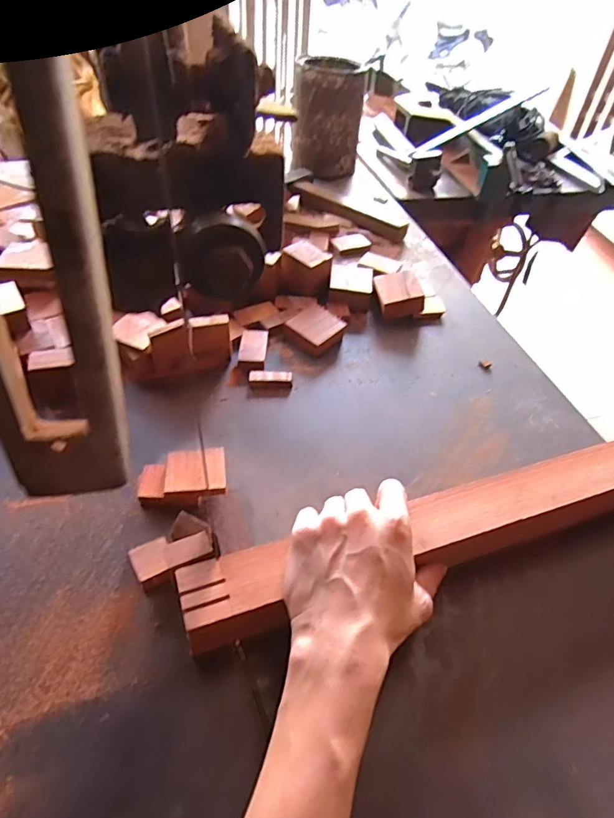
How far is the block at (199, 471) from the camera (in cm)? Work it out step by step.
Edges: (164, 471), (226, 471)
Physical span ≈ 5.4 cm
Span in the image = 226 - 164 = 62 px
Focal length ≈ 500 px
Depth = focal length * physical span / span in the image = 500 * 5.4 / 62 = 43.5 cm
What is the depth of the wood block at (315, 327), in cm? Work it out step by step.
Edges: (297, 312), (337, 344)
Physical span ≈ 6.2 cm
Span in the image = sqrt((337 - 297)^2 + (344 - 312)^2) = 51 px
Depth = focal length * physical span / span in the image = 500 * 6.2 / 51 = 60.8 cm
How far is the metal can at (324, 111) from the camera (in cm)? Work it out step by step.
Edges: (331, 57), (323, 180)
Physical span ≈ 22.7 cm
Span in the image = sqrt((331 - 323)^2 + (180 - 57)^2) = 123 px
Depth = focal length * physical span / span in the image = 500 * 22.7 / 123 = 92.3 cm
